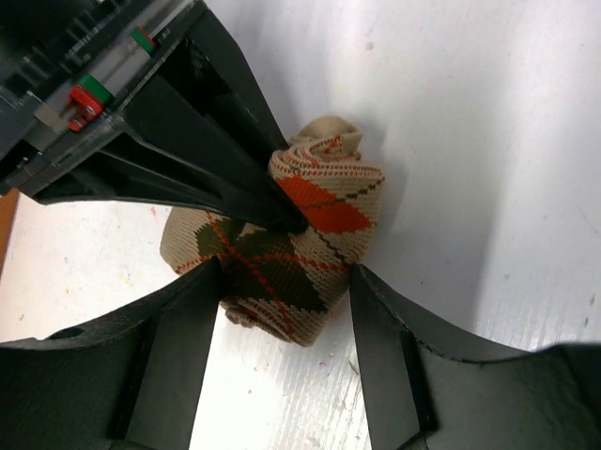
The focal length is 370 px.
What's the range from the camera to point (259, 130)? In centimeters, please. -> Roughly 13.7 centimeters.
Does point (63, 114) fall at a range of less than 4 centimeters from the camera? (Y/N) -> N
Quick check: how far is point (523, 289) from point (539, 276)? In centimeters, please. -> ~0.7 centimeters
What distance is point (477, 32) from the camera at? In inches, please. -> Maybe 5.9 inches.
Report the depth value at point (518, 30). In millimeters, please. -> I'd estimate 143 millimeters.
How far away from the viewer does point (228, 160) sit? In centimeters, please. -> The depth is 12.2 centimeters.
